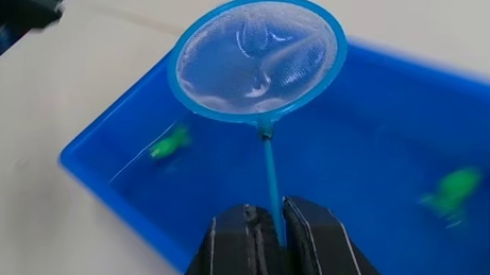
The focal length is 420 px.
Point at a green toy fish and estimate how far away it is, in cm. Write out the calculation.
Pixel: (178, 139)
Endpoints: (150, 153), (188, 132)
Span in the image = sqrt((188 - 150)^2 + (153 - 132)^2) = 43 px
True span ≈ 3.7 cm
Distance = focal length * true span / span in the image = 420 * 3.7 / 43 = 36.1 cm
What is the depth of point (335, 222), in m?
0.075
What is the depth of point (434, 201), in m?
0.242
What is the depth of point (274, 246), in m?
0.072
